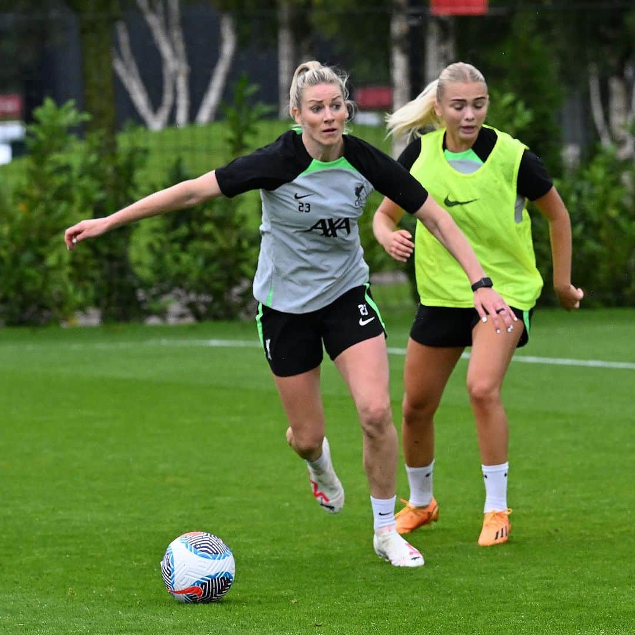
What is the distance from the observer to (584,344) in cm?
1343

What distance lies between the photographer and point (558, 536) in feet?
21.4

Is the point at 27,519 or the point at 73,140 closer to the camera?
the point at 27,519

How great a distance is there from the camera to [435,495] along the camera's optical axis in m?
7.56

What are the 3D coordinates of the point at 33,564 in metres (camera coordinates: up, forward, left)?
(-1.06, 6.15, 1.22)

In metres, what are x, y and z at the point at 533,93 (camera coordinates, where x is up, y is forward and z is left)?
(2.78, 17.80, -2.69)

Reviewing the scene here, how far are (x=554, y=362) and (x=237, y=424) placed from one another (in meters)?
3.64

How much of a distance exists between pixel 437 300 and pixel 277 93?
32.9 metres

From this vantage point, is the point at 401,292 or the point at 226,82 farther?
the point at 226,82

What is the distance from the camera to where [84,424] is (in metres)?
9.84

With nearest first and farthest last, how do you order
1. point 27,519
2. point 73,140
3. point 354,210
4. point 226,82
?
point 354,210
point 27,519
point 73,140
point 226,82

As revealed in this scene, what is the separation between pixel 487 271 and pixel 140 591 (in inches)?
83.9

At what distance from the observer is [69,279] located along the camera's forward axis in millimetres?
15438

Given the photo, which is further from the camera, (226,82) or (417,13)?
(226,82)

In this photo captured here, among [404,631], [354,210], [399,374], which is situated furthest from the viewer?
[399,374]

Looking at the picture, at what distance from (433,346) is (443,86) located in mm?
1180

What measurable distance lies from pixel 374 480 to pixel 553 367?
20.2 feet

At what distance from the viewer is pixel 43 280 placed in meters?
15.2

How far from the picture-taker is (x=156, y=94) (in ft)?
177

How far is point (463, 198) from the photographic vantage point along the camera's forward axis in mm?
6488

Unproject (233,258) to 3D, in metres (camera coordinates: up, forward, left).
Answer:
(0.64, 15.70, 0.93)

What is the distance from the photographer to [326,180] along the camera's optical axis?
5914 millimetres

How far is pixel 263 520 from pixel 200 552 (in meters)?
1.49
